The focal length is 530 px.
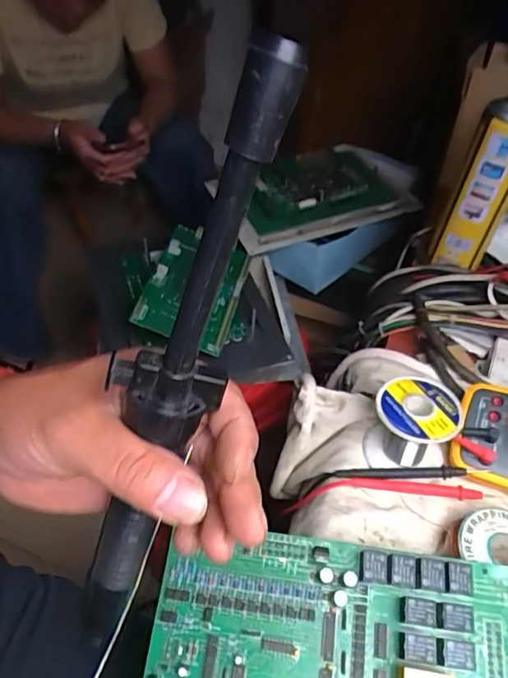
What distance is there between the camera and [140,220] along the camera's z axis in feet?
5.03

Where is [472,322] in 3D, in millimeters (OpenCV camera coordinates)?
(230, -18, 558)

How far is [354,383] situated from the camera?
537 mm

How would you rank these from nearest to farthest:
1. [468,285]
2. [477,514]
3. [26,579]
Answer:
[477,514], [26,579], [468,285]

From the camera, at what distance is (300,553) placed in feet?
1.16

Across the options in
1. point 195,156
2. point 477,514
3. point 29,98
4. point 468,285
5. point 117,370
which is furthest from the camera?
point 195,156

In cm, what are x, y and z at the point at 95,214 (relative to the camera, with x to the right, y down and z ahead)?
(-44.5, -35.0, 148.5)

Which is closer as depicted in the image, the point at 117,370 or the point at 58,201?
the point at 117,370

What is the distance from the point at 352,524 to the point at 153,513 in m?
0.25

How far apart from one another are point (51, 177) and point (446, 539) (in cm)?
130.2

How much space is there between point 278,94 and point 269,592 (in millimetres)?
299

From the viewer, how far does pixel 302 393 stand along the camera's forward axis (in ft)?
1.58

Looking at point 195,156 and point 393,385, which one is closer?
point 393,385

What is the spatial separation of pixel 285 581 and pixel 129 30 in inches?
43.95

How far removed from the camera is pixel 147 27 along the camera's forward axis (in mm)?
1075

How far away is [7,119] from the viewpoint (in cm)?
101.7

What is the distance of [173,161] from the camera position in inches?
49.51

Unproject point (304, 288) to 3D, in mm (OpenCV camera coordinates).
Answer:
(84, -84, 873)

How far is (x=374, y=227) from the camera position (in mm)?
863

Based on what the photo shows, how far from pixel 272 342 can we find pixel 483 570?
1.342ft

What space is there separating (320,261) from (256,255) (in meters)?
0.10

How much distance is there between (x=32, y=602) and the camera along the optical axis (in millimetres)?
467

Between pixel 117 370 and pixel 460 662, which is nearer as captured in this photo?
pixel 117 370
